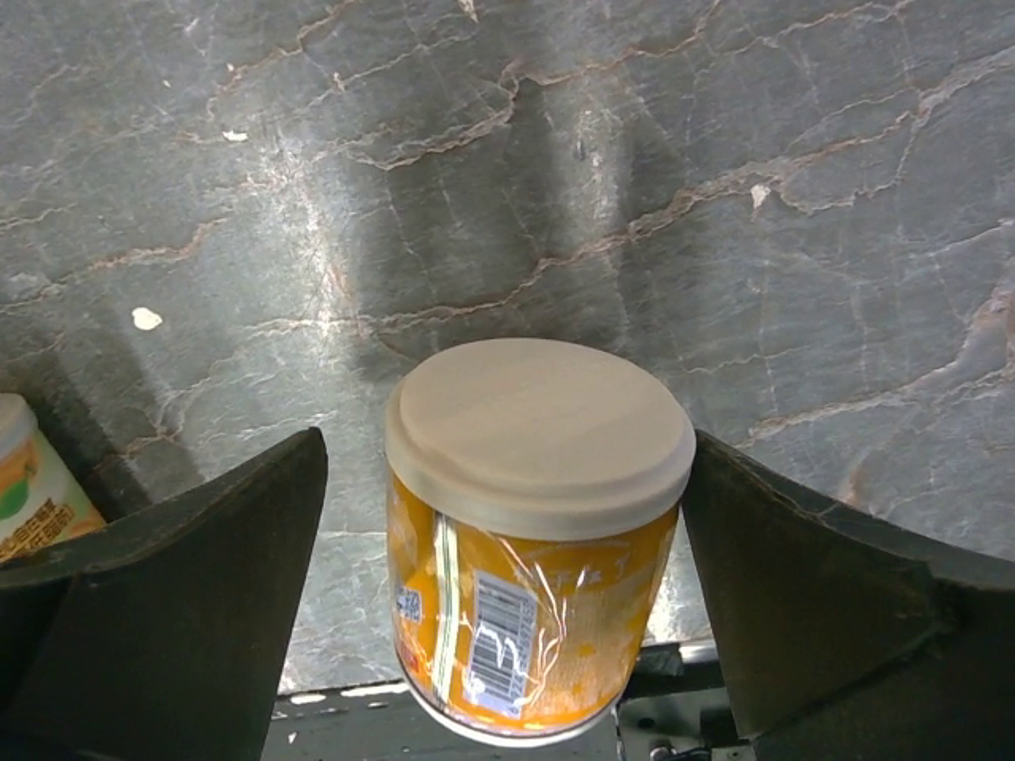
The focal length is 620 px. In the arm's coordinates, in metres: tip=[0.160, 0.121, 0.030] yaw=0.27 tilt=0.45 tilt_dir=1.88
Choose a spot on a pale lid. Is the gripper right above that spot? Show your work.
Pale lid: at (524, 436)
Where the gripper would land: (499, 452)
Error right in the image ≈ 0.005 m
Error up in the image ≈ 0.019 m
Image right, in the arm's axes = (cos(yaw), sin(yaw)) = (cos(0.27), sin(0.27)) = (0.964, 0.267)
Image up, in the arm's axes = (-sin(yaw), cos(yaw)) = (-0.267, 0.964)
Move = error right * image right + error up * image up = 0.005 * (0.964, 0.267) + 0.019 * (-0.267, 0.964) = (0.000, 0.020) m
Target = tip + move = (0.160, 0.121) + (0.000, 0.020) = (0.160, 0.141) m
Length of the move = sqrt(0.000^2 + 0.020^2) = 0.02000 m
Lined up (within 0.02 m)? 0.02000 >= 0.02, so no
